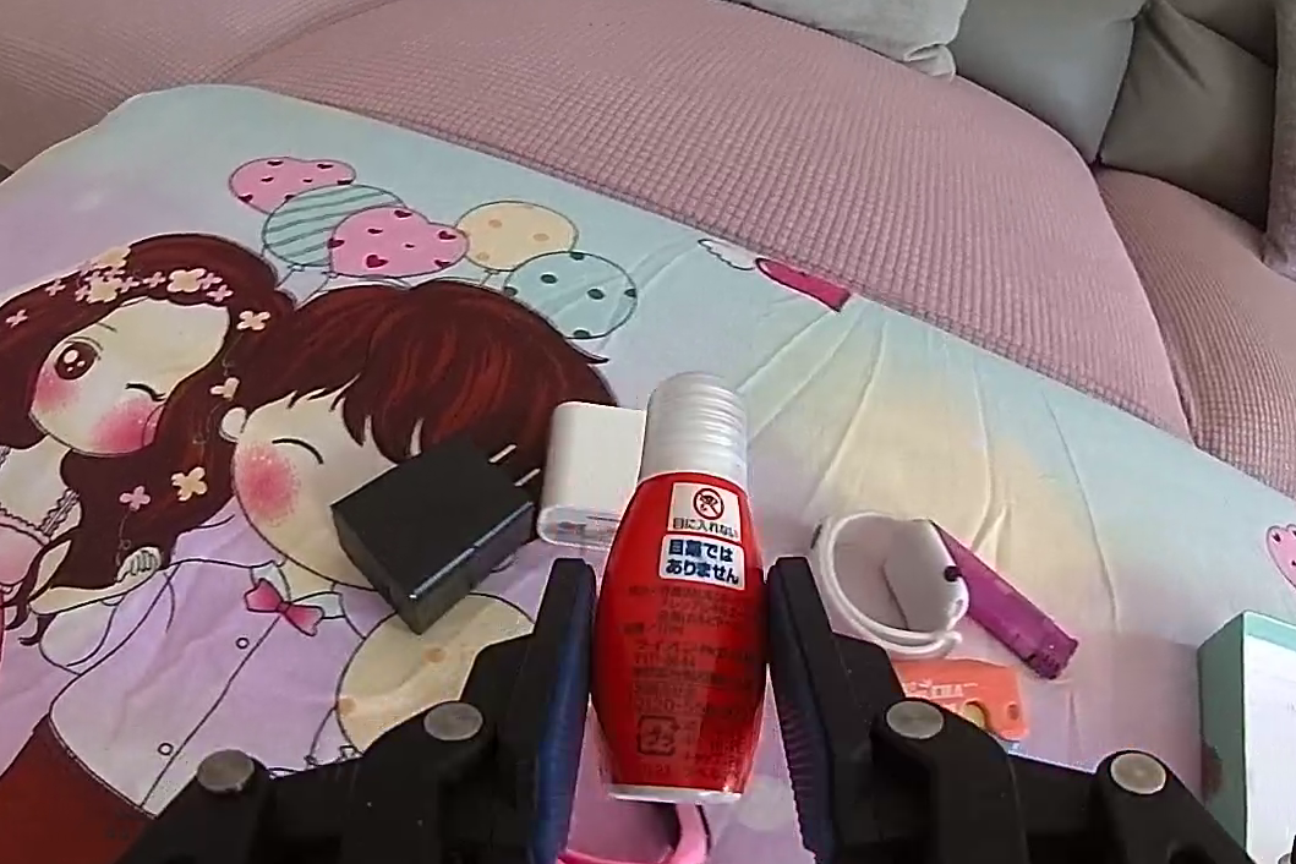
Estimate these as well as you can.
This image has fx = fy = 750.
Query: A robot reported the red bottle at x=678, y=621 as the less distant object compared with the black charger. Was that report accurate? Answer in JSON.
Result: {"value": "yes"}
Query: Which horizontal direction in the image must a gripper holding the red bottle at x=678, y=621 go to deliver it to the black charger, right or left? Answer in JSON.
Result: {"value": "left"}
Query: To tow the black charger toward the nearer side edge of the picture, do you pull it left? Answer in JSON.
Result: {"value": "yes"}
